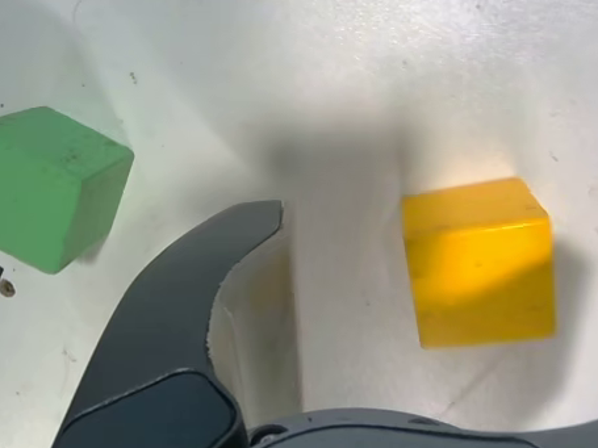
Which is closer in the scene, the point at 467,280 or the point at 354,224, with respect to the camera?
the point at 467,280

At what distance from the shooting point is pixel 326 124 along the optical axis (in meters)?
0.183

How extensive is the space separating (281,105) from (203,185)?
0.145ft

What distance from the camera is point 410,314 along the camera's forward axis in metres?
0.206

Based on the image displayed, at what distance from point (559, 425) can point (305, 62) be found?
0.182 metres

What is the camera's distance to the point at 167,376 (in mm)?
72

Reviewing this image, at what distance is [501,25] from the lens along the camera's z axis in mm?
164

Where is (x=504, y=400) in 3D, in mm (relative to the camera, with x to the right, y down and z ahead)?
(87, 75, 214)

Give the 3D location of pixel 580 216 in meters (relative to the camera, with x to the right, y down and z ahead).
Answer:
(0.098, -0.003, 0.181)

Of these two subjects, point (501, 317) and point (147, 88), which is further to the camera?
point (147, 88)

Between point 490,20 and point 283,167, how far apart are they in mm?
83

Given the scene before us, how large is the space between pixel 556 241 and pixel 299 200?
0.094 meters

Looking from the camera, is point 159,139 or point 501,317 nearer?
point 501,317

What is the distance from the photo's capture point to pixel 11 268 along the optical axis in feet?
0.752

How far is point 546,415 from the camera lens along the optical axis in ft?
0.701

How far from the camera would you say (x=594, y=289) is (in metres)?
0.190

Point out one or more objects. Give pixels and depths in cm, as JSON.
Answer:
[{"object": "yellow cube", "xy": [476, 262], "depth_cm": 15.0}, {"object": "green cube", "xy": [41, 185], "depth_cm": 16.4}]

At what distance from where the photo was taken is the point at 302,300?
211mm
